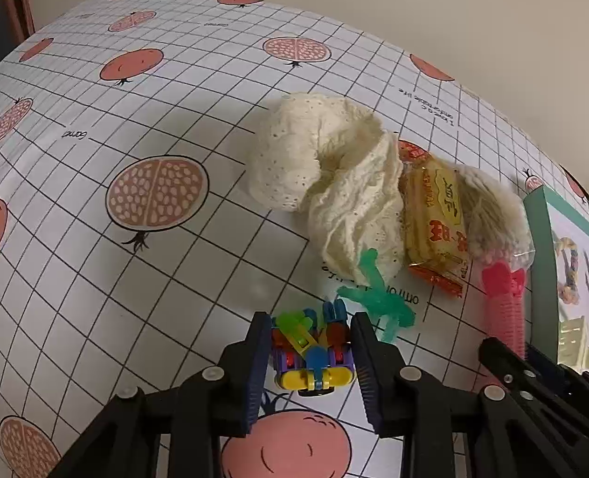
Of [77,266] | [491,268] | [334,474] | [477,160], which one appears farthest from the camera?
[477,160]

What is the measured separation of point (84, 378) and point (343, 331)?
0.486 feet

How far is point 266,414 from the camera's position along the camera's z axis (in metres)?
0.13

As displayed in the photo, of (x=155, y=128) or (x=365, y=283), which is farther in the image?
(x=155, y=128)

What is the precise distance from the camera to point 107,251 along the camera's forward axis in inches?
5.86

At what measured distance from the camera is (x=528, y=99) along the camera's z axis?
0.878ft

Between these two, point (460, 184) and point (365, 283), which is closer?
point (365, 283)

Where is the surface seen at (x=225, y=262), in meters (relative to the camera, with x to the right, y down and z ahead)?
(-0.039, 0.013, 0.159)

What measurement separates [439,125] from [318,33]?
185 millimetres

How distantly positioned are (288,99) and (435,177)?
0.11 m

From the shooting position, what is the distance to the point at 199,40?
0.815 ft

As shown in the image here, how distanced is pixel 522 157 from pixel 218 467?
39.9 cm

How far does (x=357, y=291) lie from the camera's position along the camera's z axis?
0.461ft

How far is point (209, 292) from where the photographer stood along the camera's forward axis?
15.1 cm

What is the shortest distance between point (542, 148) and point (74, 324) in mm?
547

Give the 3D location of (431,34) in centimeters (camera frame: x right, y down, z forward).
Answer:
(17.3, -26.9, 27.1)

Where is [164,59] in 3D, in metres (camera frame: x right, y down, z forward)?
(-0.134, -0.183, 0.229)

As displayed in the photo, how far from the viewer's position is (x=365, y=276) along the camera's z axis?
143mm

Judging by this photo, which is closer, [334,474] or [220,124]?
[334,474]

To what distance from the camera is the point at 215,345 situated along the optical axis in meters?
0.14

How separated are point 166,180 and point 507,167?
328 millimetres

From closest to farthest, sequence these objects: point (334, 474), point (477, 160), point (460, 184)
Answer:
point (334, 474), point (460, 184), point (477, 160)

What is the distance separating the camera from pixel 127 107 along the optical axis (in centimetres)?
19.6
